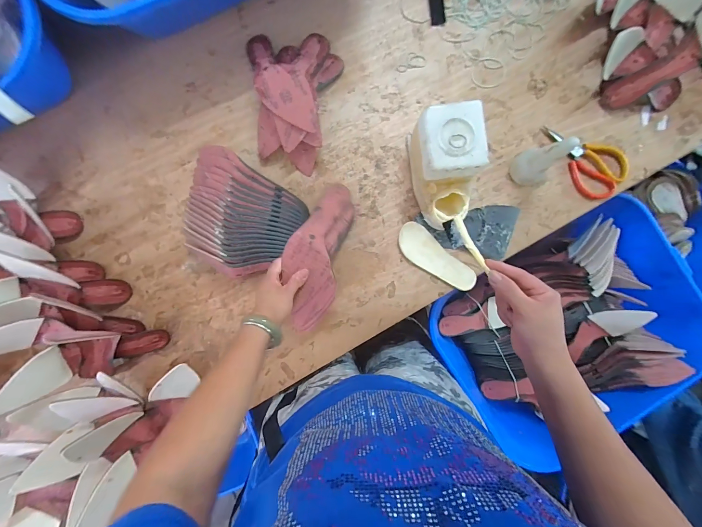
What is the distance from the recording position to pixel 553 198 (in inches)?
24.61

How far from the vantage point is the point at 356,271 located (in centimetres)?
62.6

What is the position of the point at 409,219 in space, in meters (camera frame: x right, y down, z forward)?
(0.121, -0.091, 0.627)

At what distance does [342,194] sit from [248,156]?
0.687 ft

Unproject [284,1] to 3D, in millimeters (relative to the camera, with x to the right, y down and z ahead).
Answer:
(-141, -559, 642)

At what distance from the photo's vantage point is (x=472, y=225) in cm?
61.1

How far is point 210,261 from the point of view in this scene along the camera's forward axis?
628mm

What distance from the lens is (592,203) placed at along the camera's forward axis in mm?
636

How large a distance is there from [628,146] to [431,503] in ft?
2.57

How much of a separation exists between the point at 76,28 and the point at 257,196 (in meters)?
0.50

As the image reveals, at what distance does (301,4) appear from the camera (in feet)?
2.12

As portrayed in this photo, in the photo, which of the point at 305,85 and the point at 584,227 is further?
the point at 584,227

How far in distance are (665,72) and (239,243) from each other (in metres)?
0.86

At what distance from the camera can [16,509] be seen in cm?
56.8

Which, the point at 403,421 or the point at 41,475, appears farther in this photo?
the point at 41,475

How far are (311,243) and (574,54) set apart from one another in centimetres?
67.1

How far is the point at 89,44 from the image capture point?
608 mm

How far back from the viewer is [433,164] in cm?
51.0

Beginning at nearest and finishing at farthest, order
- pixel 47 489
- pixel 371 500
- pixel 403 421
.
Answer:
pixel 371 500
pixel 403 421
pixel 47 489

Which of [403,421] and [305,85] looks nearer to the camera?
[403,421]

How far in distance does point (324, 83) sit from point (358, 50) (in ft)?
0.35

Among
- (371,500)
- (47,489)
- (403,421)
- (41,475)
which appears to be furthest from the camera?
(47,489)

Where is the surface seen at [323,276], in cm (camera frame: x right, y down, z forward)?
(-5.0, 2.4, 53.9)
